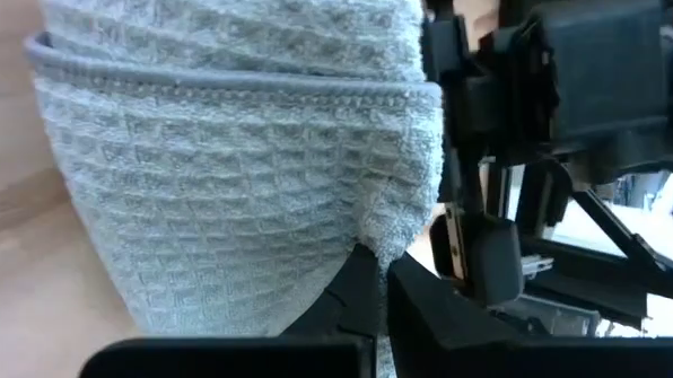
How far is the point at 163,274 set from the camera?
108mm

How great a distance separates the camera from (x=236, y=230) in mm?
102

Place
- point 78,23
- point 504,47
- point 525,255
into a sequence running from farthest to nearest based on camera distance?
point 525,255, point 504,47, point 78,23

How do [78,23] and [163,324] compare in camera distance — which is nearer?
[78,23]

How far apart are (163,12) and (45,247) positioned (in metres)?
0.078

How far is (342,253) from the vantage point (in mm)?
111

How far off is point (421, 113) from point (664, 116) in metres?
0.078

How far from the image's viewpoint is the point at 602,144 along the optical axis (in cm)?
11.2

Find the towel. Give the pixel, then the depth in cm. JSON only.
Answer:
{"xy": [363, 230], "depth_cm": 10.3}

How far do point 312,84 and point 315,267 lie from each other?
5.6 centimetres

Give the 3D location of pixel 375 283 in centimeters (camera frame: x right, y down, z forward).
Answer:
(0.9, 2.1, 8.0)

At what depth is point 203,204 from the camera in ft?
0.317

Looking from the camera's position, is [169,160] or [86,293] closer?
[169,160]

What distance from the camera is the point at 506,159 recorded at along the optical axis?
158mm

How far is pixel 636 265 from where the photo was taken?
0.491 metres

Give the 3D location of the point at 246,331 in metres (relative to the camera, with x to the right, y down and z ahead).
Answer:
(-0.030, 0.048, 0.122)

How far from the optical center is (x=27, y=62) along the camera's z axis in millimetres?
97
